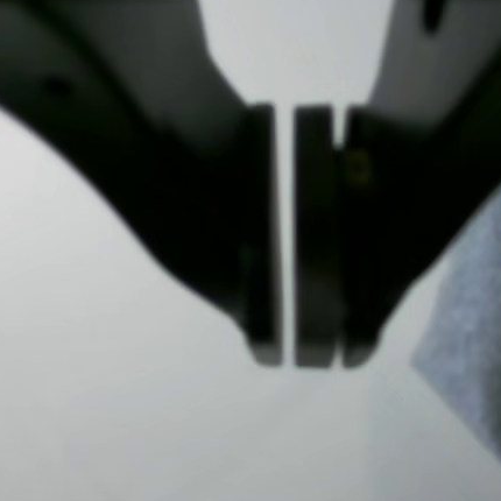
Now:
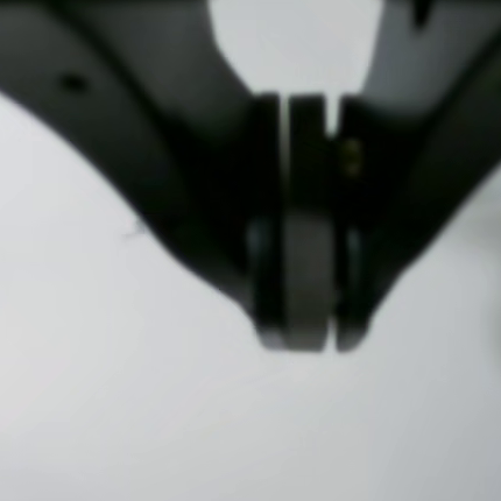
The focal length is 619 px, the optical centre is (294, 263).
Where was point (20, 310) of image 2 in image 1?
out of view
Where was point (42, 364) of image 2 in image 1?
out of view
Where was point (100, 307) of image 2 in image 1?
out of view
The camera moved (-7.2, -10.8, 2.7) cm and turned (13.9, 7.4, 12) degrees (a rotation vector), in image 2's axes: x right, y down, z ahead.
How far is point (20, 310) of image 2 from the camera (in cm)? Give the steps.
In image 1: out of view, so can't triangulate
Depth by eye ≈ 20.0 cm
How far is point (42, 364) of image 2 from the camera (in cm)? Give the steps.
In image 1: out of view, so can't triangulate
Depth by eye ≈ 20.2 cm
